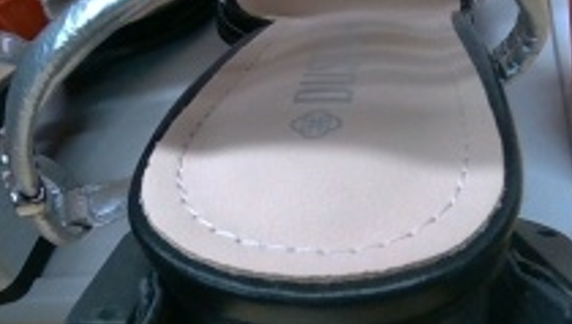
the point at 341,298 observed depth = 7 centimeters.
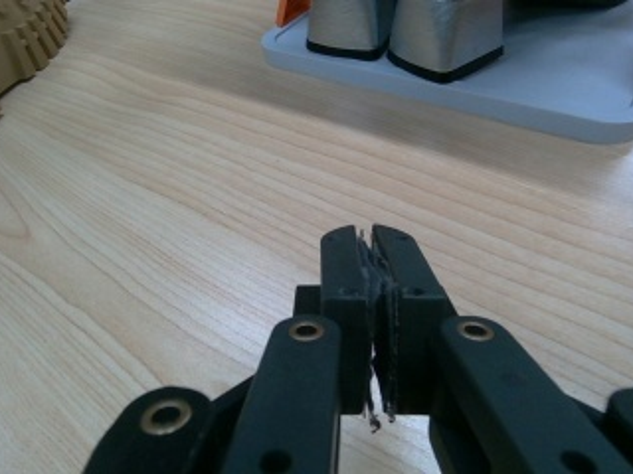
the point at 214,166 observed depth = 23 centimeters.
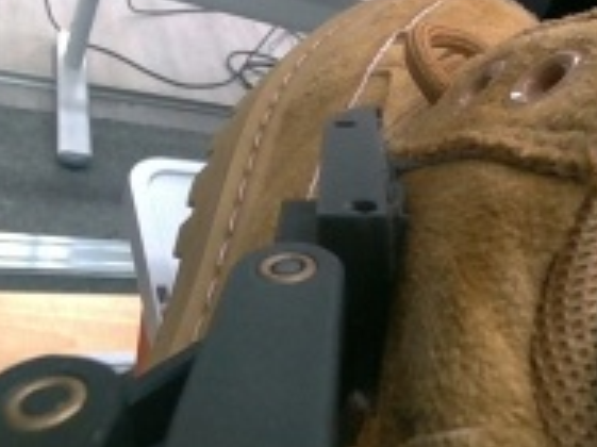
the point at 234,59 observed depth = 213 centimeters.
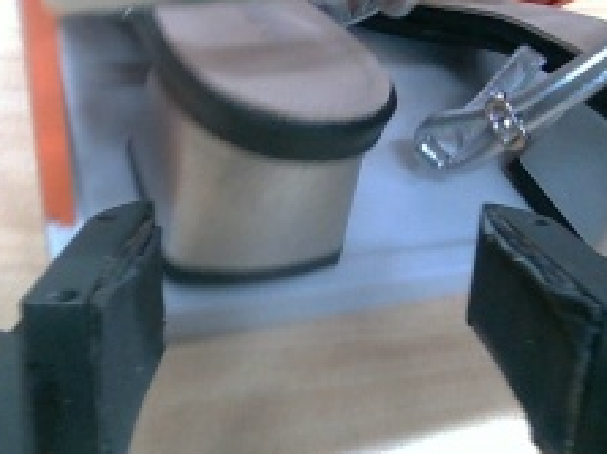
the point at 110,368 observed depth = 8 centimeters.
